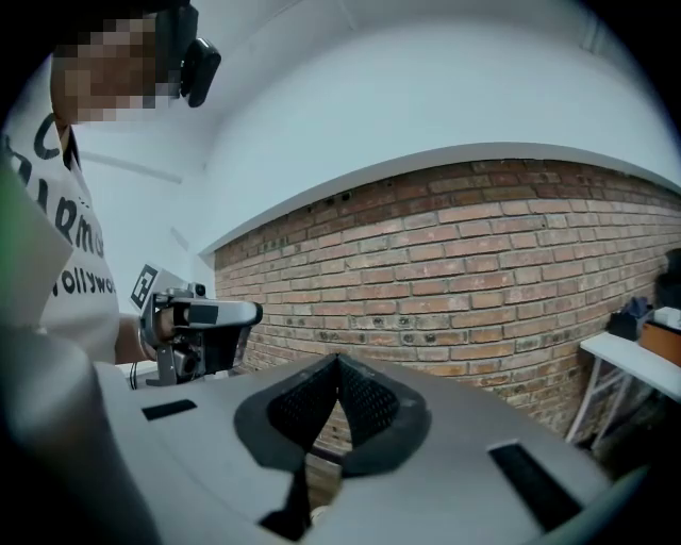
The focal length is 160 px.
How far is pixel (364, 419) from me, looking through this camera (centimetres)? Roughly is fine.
7 centimetres
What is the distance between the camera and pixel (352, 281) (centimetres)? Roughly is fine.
63 centimetres
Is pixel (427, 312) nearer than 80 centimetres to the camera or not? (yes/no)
yes
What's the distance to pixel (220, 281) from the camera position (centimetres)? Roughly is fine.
112 centimetres
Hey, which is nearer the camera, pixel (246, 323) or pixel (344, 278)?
pixel (246, 323)
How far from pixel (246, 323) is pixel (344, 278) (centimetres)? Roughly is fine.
50 centimetres
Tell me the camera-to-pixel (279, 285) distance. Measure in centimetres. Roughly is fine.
81 centimetres
